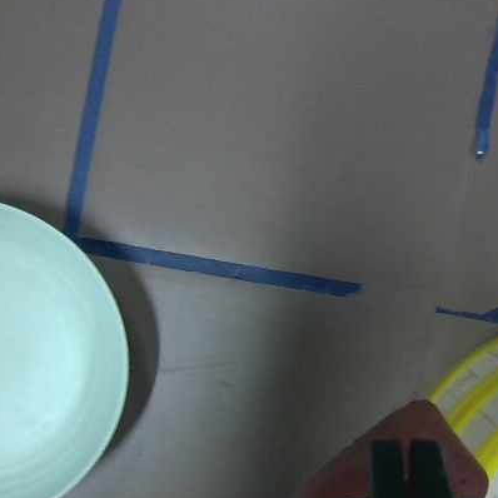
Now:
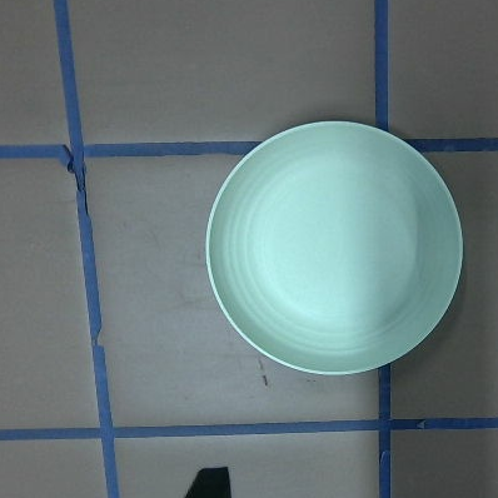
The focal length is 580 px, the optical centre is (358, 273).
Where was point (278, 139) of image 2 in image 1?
out of view
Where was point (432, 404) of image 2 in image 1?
out of view
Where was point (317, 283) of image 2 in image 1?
out of view
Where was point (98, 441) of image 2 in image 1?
out of view
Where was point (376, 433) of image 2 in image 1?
out of view
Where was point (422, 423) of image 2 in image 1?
out of view
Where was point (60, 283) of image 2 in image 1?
out of view
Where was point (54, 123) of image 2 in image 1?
out of view
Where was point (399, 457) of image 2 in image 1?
out of view
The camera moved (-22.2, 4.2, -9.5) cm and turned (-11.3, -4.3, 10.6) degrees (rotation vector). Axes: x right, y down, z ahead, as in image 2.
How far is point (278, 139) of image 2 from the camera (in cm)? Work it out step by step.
In image 1: out of view, so can't triangulate
Depth ≈ 42.9 cm
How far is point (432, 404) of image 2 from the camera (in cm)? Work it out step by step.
In image 1: out of view, so can't triangulate
Depth ≈ 50.8 cm
